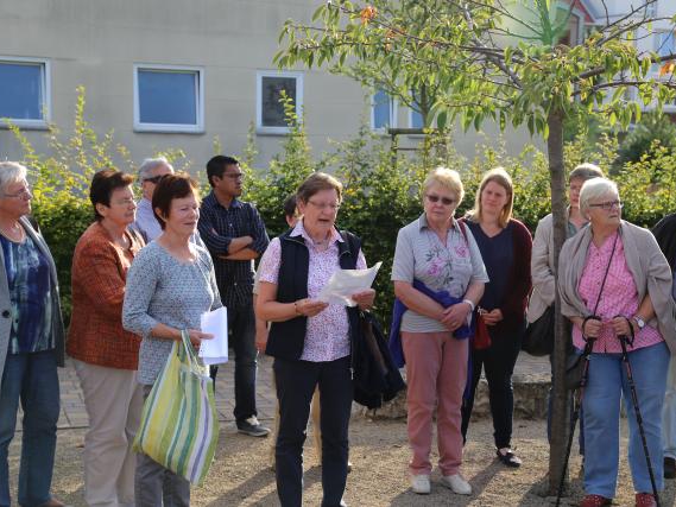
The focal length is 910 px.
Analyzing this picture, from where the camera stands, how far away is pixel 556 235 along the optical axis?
5.64 metres

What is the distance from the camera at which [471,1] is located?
19.8 feet

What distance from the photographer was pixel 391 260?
10.4 meters

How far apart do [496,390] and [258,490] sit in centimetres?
184

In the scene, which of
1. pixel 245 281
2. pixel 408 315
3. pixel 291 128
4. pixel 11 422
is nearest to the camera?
pixel 11 422

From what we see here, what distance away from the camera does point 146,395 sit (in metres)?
4.54

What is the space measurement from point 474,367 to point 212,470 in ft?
6.35

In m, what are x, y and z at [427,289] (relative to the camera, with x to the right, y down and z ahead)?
(0.55, 0.22, 5.56)

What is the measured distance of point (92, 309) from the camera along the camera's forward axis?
15.7 ft

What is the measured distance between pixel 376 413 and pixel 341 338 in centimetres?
263

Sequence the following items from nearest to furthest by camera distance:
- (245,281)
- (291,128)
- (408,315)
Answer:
(408,315)
(245,281)
(291,128)

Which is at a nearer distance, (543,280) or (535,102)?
(535,102)

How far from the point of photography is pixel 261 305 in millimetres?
4803

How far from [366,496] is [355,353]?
1176 mm

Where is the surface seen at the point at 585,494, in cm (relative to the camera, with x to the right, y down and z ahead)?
(153, 150, 565)

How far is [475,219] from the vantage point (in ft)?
20.7

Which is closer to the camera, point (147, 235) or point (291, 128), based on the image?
point (147, 235)

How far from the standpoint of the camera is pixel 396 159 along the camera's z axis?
10677 millimetres

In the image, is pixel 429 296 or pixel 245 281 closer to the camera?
pixel 429 296

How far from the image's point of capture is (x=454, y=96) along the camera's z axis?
18.9 feet

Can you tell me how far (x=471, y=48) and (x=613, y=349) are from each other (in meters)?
2.06

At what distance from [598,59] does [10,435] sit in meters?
3.76

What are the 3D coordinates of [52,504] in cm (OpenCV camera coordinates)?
(-158, 139, 500)
